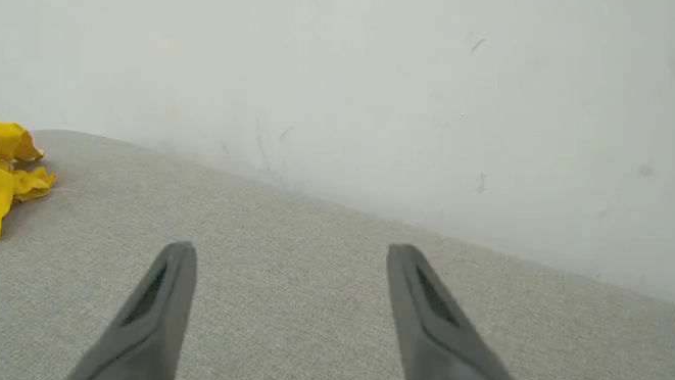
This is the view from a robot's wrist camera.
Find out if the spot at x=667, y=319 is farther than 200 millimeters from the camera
yes
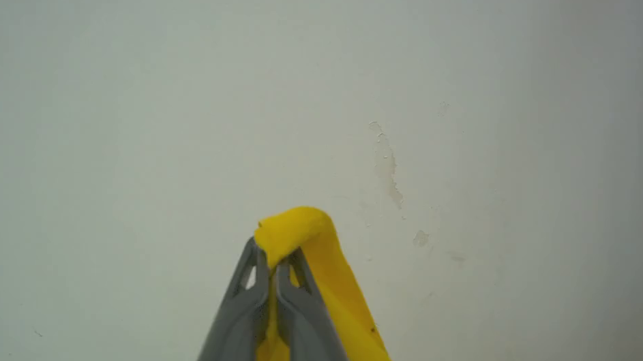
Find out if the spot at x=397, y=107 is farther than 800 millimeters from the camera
no
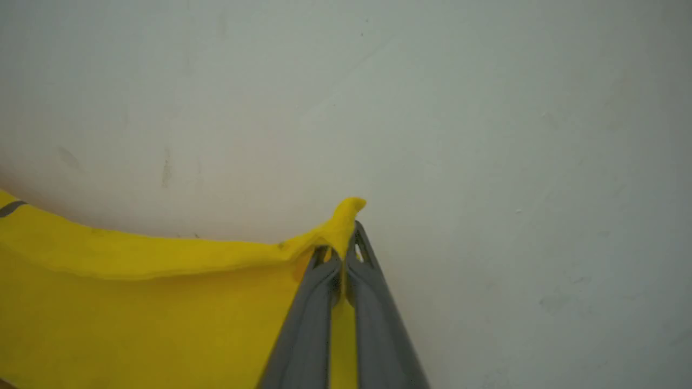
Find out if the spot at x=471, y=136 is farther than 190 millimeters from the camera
no
